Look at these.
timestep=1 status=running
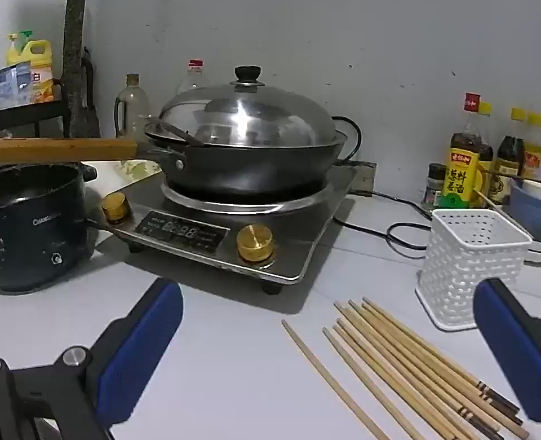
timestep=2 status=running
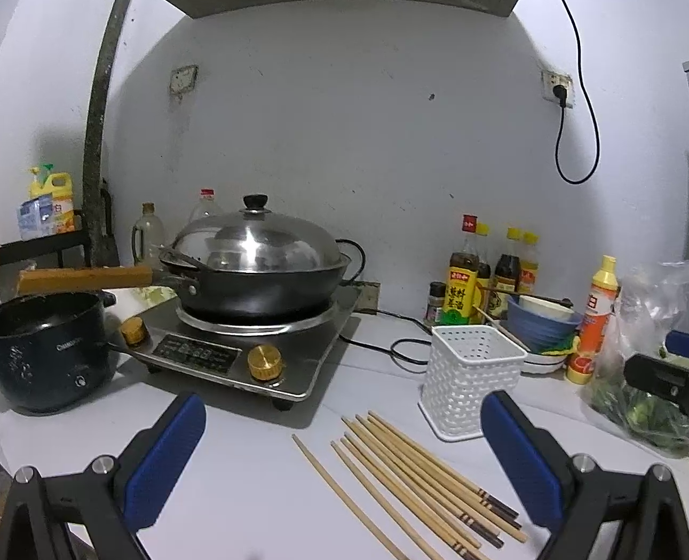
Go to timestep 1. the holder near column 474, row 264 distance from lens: 308 millimetres
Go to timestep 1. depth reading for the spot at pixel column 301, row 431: 251 millimetres
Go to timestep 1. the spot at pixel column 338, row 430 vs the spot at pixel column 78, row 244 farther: The spot at pixel column 78, row 244
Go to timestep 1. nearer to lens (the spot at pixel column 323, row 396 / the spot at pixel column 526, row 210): The spot at pixel column 323, row 396
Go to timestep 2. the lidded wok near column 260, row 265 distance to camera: 429 millimetres
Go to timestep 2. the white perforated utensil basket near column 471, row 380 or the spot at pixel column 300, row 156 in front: The white perforated utensil basket near column 471, row 380
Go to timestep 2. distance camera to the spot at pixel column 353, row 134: 724 millimetres
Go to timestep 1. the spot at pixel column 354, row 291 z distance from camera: 436 millimetres
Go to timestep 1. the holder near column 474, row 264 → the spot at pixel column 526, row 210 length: 276 millimetres
